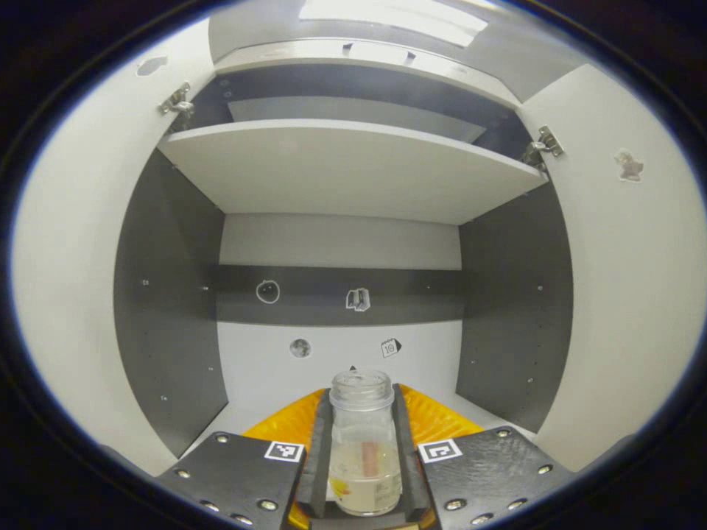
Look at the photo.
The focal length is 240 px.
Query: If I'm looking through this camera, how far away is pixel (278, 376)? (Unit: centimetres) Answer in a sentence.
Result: The distance from the camera to pixel (278, 376) is 39.0 centimetres.
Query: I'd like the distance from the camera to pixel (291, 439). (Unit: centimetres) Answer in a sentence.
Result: The camera is separated from pixel (291, 439) by 7.1 centimetres.
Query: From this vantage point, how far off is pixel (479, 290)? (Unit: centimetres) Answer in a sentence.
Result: The distance between the lens and pixel (479, 290) is 42.0 centimetres.
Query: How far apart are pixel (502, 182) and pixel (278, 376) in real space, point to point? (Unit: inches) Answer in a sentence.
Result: The direct distance between pixel (502, 182) and pixel (278, 376) works out to 21.4 inches.
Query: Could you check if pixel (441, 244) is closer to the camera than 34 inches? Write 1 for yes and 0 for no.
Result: 1
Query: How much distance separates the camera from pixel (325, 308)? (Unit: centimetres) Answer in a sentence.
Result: Seen from the camera, pixel (325, 308) lies at a depth of 42.6 centimetres.
